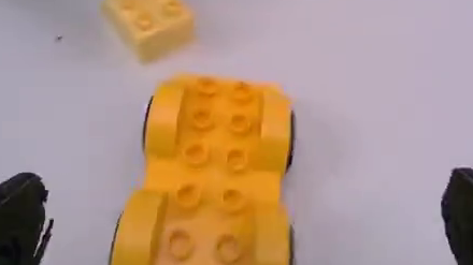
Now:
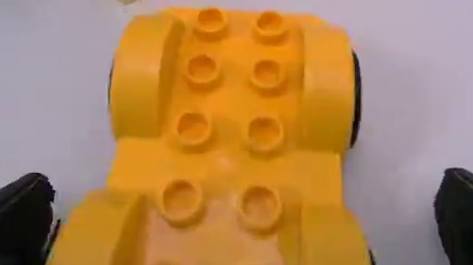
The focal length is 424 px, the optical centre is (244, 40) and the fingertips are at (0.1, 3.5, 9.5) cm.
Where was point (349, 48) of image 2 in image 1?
[289, 109]
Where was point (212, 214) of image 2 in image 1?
[205, 204]
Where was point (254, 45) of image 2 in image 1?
[232, 104]
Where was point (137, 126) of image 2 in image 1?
[162, 151]
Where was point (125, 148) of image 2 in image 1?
[154, 164]
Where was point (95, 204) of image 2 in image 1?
[142, 195]
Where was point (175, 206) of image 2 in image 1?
[184, 199]
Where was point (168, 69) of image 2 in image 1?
[181, 117]
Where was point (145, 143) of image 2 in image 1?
[167, 161]
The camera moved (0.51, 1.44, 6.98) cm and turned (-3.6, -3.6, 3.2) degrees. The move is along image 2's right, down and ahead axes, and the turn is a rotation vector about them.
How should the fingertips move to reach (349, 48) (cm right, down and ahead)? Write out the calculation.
Match in image 1: (289, 109)
Lens distortion: small
With the camera's turn undone = (289, 109) rotated by (3.6, 3.6, -3.2) degrees = (319, 79)
Parallax in y = 79 − 48 = 31 px
Pixels from centre = 79 − 40 = 39 px
Depth = (focal length × move down − pixels from centre × move ahead) ÷ parallax = (424 × 1.44 − 39 × 6.98) ÷ 31 = (610.56 − 272.22) ÷ 31 = 338.34 ÷ 31 = 10.9 cm
Right of the camera = (x − centre x) × depth ÷ focal length = (349 − 244) × 10.9 ÷ 424 = 2.7 cm
Down from the camera = (y − centre y) × depth ÷ focal length = (48 − 40) × 10.9 ÷ 424 = 0.2 cm
From the fingertips = (right, down, depth) − fingertips = (2.7, 0.2, 10.9) − (0.1, 3.5, 9.5) = (2.6, -3.3, 1.4) cm
Would the fingertips close on that exact spot? no
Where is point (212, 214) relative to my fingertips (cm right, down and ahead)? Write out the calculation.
Match in image 1: (205, 204)
Lens distortion: small
With the camera's turn undone = (205, 204) rotated by (3.6, 3.6, -3.2) degrees = (241, 175)
Parallax in y = 175 − 214 = -39 px
Pixels from centre = 175 − 40 = 135 px
Depth = (focal length × move down − pixels from centre × move ahead) ÷ parallax = (424 × 1.44 − 135 × 6.98) ÷ (-39) = (610.56 − 942.3) ÷ (-39) = -331.74 ÷ (-39) = 8.5 cm
Right of the camera = (x − centre x) × depth ÷ focal length = (212 − 244) × 8.5 ÷ 424 = -0.6 cm
Down from the camera = (y − centre y) × depth ÷ focal length = (214 − 40) × 8.5 ÷ 424 = 3.5 cm
From the fingertips = (right, down, depth) − fingertips = (-0.6, 3.5, 8.5) − (0.1, 3.5, 9.5) = (-0.7, 0.0, -1.0) cm
Would the fingertips close on that exact spot? yes
